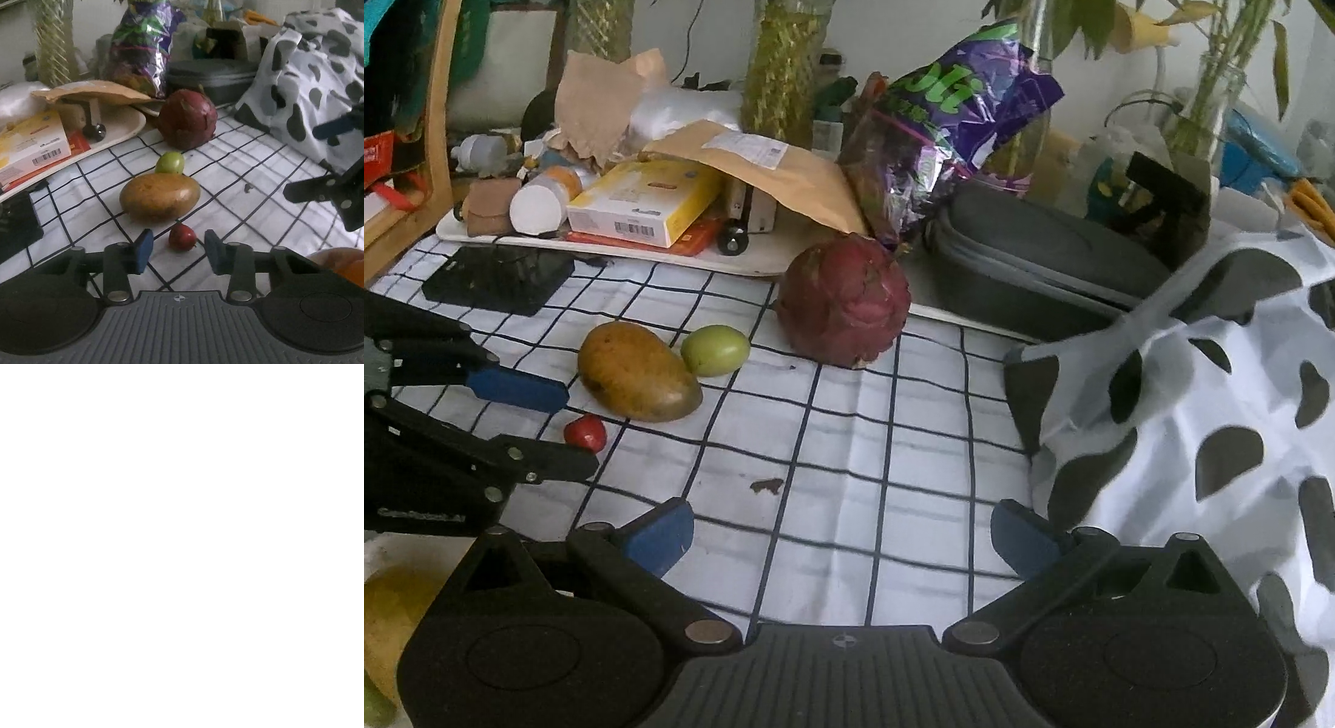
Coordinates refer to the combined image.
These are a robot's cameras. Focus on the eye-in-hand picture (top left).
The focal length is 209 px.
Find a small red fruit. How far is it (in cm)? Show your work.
Pixel: (182, 240)
Opposite edges: (170, 231), (194, 245)
Size in pixels = √((194 − 170)² + (245 − 231)²) = 28 px
Real size ≈ 2.3 cm
Distance = focal length × real size / size in pixels = 209 × 2.3 / 28 = 17.2 cm
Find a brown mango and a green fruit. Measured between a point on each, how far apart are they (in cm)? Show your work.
Brown mango: pixel (159, 198), depth ≈ 16.5 cm
Green fruit: pixel (170, 163), depth ≈ 21.3 cm
Gap across the image ≈ 3.4 cm
Depth gap = 21.3 − 16.5 = 4.8 cm
Total distance = √(gap across the image² + depth gap²) = √(3.4² + 4.8²) = 5.9 cm
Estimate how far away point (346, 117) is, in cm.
15.9
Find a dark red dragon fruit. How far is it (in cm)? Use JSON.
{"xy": [187, 122], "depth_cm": 23.1}
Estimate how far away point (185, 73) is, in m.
0.307
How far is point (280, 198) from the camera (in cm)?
21.0
